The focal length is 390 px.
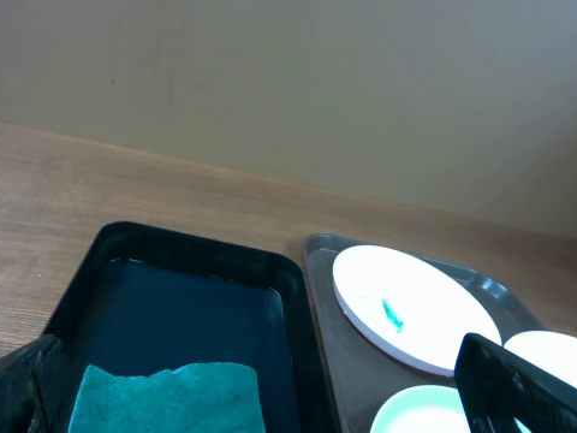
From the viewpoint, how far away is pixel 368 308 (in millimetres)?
417

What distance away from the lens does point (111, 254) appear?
1.124 ft

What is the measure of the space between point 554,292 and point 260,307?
50.1 cm

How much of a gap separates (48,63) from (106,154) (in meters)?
0.14

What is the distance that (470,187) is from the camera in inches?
29.38

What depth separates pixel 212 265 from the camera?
1.198ft

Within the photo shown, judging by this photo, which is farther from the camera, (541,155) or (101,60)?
(541,155)

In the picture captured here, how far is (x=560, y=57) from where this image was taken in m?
0.64

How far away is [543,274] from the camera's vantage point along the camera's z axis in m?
0.66

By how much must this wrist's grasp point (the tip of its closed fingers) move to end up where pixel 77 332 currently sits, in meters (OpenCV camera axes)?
(-0.147, 0.051, 0.179)

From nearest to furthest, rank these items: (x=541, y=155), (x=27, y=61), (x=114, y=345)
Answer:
(x=114, y=345) → (x=27, y=61) → (x=541, y=155)

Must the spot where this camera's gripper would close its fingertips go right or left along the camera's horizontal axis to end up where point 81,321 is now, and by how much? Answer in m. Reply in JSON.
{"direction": "left", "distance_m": 0.149}

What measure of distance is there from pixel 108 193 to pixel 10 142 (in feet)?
0.53

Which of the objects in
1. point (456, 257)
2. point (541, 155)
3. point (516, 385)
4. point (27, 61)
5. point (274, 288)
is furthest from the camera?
point (541, 155)

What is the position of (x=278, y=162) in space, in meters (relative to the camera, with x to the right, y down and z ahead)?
(-0.018, -0.087, 0.639)

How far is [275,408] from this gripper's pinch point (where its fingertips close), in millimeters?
214

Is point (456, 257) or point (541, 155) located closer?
point (456, 257)

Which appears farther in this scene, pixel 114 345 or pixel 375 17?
pixel 375 17

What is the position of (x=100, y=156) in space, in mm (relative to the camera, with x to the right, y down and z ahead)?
(-258, -81, 518)

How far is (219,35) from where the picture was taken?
51.8cm

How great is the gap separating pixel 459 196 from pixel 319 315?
1.614 ft

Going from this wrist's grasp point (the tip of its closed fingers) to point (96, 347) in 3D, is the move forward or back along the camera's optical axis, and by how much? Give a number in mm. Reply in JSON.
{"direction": "forward", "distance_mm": 177}

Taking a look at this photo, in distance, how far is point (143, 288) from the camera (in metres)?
0.34

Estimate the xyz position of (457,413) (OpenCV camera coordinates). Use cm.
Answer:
(14.0, 16.4, 33.1)

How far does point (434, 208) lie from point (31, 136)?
68.0 cm

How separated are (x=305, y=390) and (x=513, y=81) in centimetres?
60.5

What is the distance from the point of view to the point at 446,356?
0.39m
